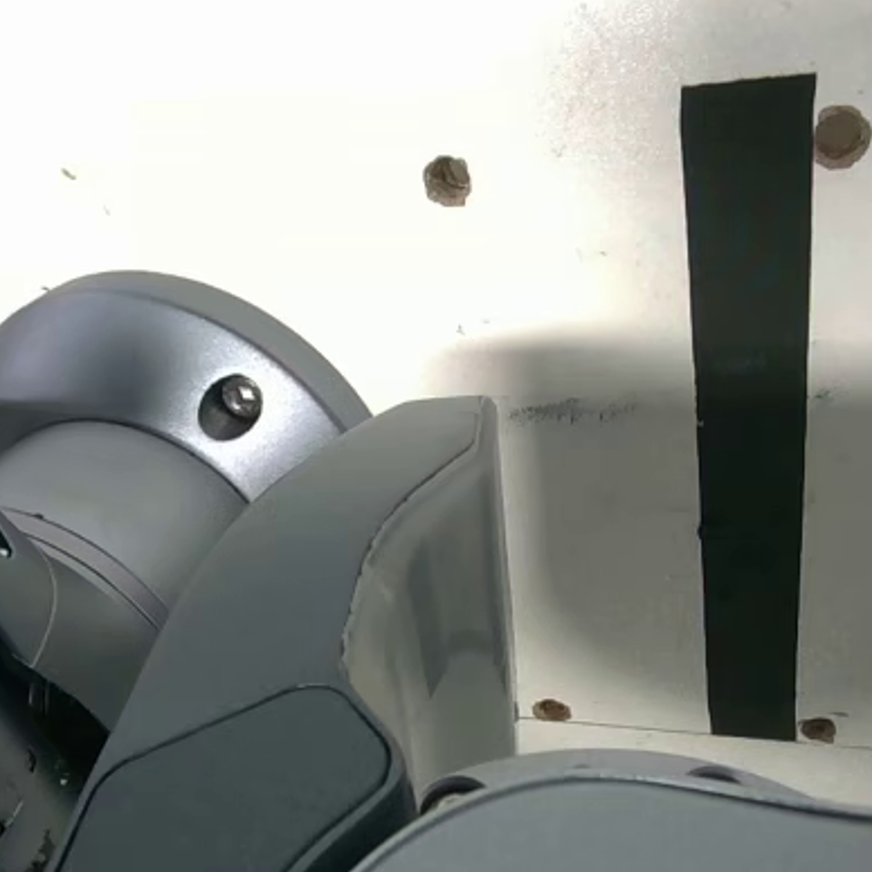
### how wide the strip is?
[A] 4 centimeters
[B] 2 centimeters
B

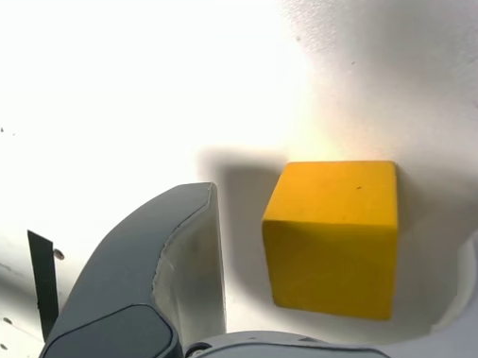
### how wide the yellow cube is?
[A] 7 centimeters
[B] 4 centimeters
B

